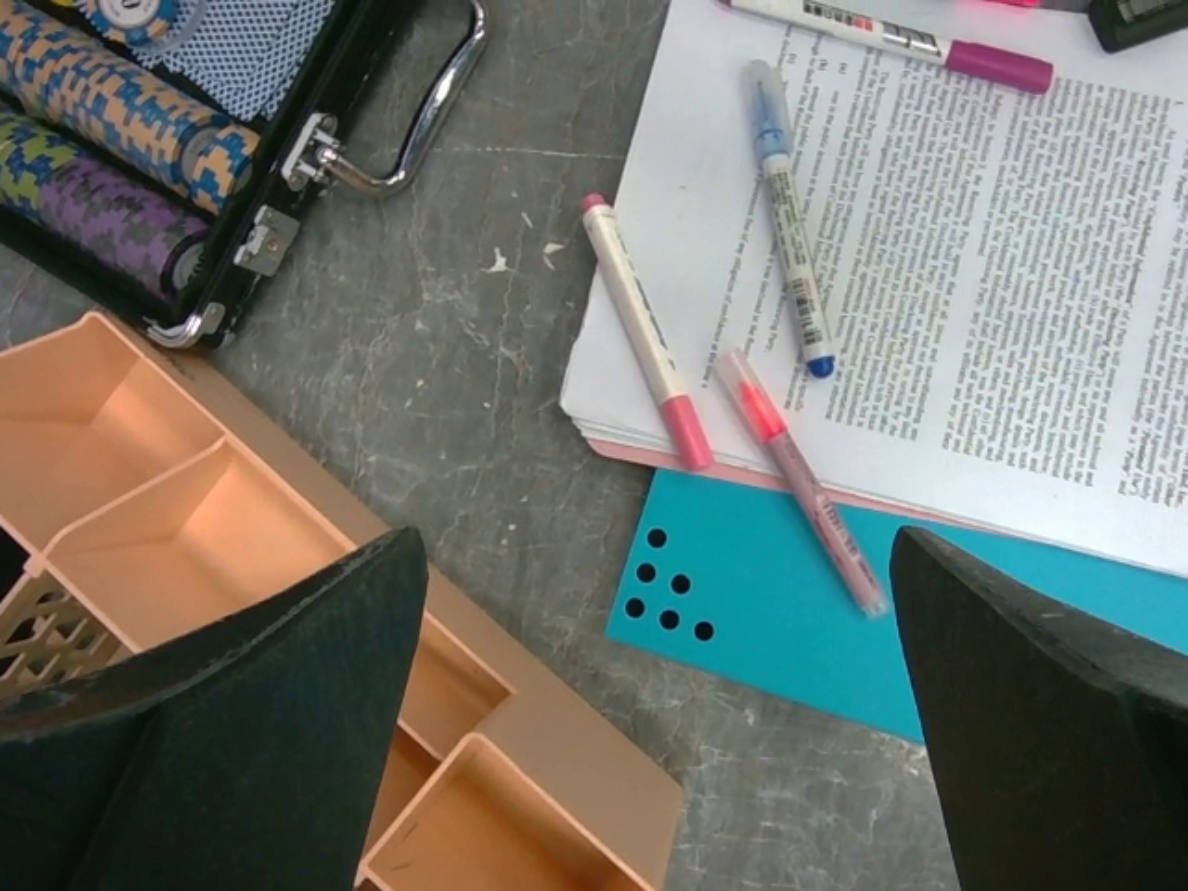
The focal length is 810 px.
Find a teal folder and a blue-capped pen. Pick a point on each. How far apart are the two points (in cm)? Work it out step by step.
Teal folder: pixel (734, 604), depth ≈ 32.6 cm
Blue-capped pen: pixel (761, 78), depth ≈ 33.4 cm
Difference in the image plane ≈ 21.8 cm
Depth difference = 33.4 − 32.6 = 0.8 cm
Straight-line distance = √(difference in the image plane² + depth difference²) = √(21.8² + 0.8²) = 21.8 cm
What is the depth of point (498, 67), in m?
0.36
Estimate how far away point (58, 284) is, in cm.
38.6
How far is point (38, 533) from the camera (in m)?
0.29
